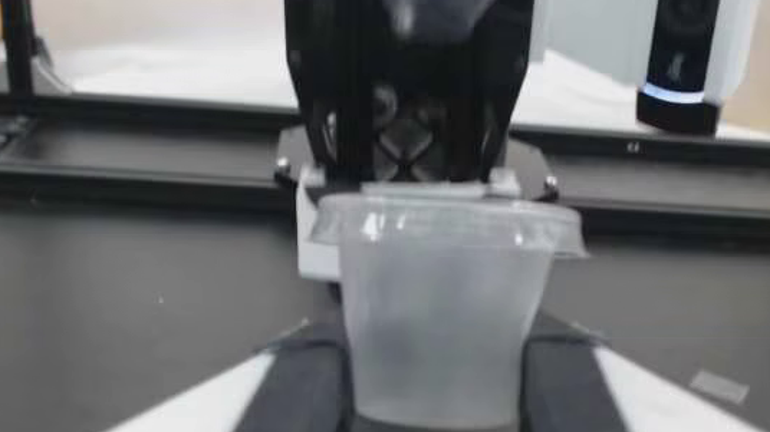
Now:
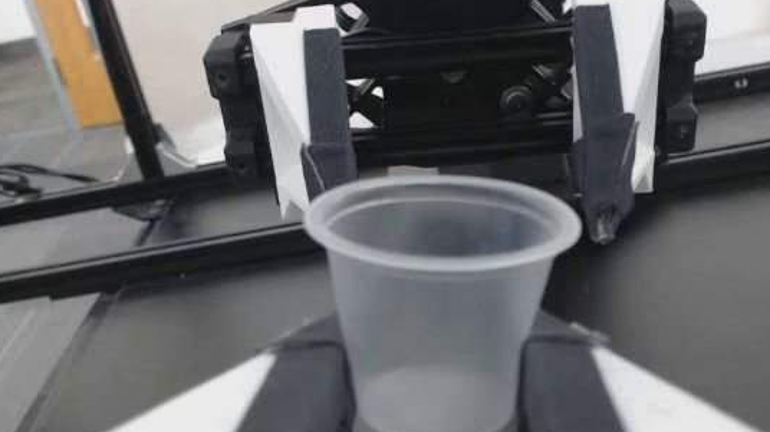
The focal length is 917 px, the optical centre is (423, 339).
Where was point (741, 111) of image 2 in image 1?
[631, 172]
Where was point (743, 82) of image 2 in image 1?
[635, 146]
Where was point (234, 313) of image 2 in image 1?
[86, 251]
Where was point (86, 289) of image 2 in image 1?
out of view
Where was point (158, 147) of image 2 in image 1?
[34, 61]
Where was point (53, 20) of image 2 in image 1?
out of view
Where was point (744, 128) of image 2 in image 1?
[632, 188]
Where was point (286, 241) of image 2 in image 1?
[159, 189]
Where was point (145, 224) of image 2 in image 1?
[1, 138]
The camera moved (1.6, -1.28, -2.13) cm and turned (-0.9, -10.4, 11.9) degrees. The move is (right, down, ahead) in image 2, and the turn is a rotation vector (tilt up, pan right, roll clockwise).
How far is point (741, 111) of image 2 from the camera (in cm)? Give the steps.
Match in image 1: (631, 172)
Lens distortion: small
Corrected for the turn = (631, 172) rotated by (0.9, 10.4, -11.9) degrees = (771, 88)
Parallax in x = 771 - 741 = 30 px
Pixels from centre = 771 - 423 = 348 px
Depth = (focal length · move right - pixels from centre · move ahead) / parallax = (917 · 1.6 - 348 · (-2.13)) / 30 = (1467.2 - (-741.24)) / 30 = 2208.44 / 30 = 73.6 cm
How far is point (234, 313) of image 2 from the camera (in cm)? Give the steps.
Match in image 1: (86, 251)
Lens distortion: small
Corrected for the turn = (86, 251) rotated by (0.9, 10.4, -11.9) degrees = (252, 292)
Parallax in y = 292 - 313 = -21 px
Pixels from centre = 292 - 339 = -47 px
Depth = (focal length · move down - pixels from centre · move ahead) / parallax = (917 · (-1.28) - (-47) · (-2.13)) / (-21) = (-1173.76 - 100.11) / (-21) = -1273.87 / (-21) = 60.7 cm
